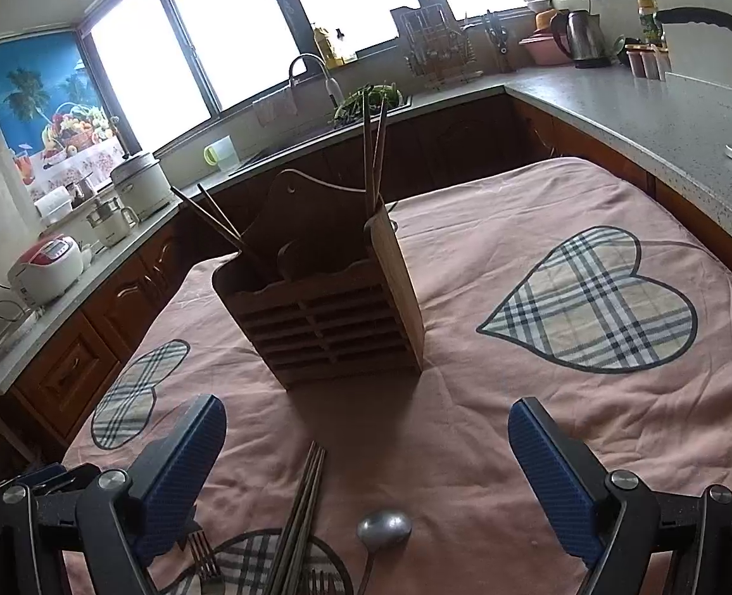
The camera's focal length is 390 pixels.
Along the optical axis, the spot at pixel (x=390, y=329) is offset behind the spot at pixel (x=461, y=512) by 102 millimetres.
Along the camera's viewing axis, the spot at pixel (x=303, y=455) is 300 millimetres out.
Taking depth into account, the spot at pixel (x=461, y=512) and the spot at pixel (x=106, y=161) are 2584 millimetres apart.
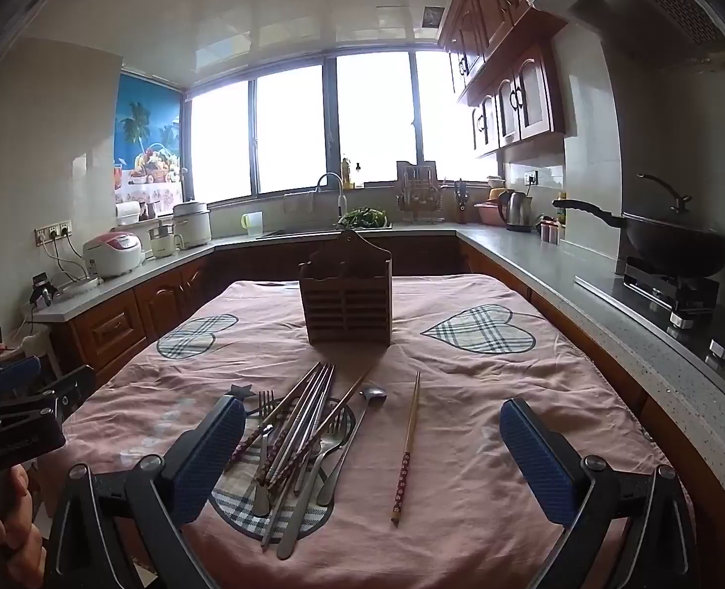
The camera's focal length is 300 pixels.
Along the optical axis, the spot at pixel (x=320, y=144) is offset behind the spot at pixel (x=320, y=303) by 1698 millimetres.
Along the camera's viewing axis, the spot at pixel (x=396, y=464) is 258 millimetres out.
Taking depth into account, the spot at pixel (x=320, y=303) and the spot at pixel (x=320, y=144) are 2099 millimetres apart.
